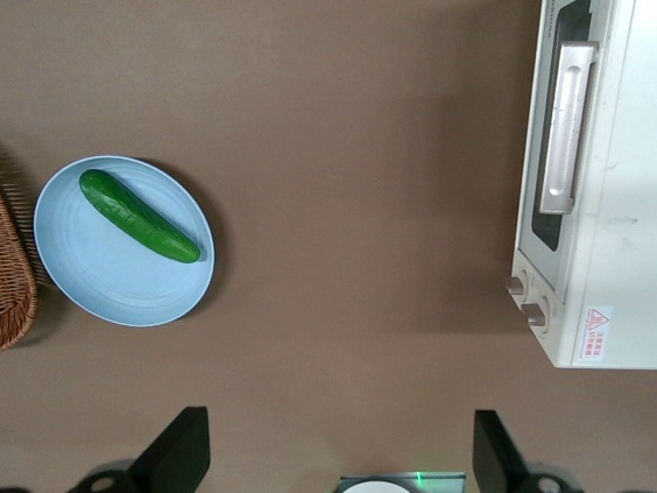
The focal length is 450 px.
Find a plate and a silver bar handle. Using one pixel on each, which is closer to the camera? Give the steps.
Plate: pixel (120, 281), depth ≈ 59.7 cm
Silver bar handle: pixel (576, 54), depth ≈ 33.7 cm
Comparison: 33.7 < 59.7
Closer: silver bar handle
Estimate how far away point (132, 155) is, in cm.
54.9
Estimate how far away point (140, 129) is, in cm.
53.9
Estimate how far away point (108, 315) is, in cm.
59.4
